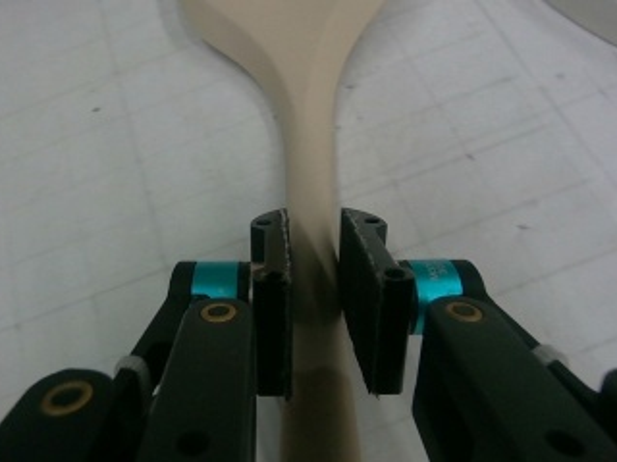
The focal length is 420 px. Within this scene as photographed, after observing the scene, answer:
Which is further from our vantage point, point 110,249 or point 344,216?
point 110,249

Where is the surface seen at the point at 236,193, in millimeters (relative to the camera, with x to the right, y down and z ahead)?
(-22, -12, 127)

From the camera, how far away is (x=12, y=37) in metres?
0.156

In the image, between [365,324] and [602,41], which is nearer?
[365,324]

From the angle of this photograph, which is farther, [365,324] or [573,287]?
[573,287]

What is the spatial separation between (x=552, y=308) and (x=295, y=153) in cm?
7.6

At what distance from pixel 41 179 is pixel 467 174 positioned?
13.5 centimetres

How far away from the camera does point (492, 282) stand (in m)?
0.114

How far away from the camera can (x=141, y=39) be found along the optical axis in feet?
0.495

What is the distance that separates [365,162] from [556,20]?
0.080 m

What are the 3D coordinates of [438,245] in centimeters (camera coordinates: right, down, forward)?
(3.5, 0.4, 11.9)

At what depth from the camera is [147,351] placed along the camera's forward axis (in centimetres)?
6.9

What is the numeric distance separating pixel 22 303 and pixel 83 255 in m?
0.023

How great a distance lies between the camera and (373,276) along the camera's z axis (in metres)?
0.074

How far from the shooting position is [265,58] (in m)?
0.124

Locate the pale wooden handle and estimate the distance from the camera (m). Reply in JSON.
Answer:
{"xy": [313, 239], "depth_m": 0.100}

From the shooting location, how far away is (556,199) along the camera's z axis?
12.1cm

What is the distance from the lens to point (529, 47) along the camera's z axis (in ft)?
0.456
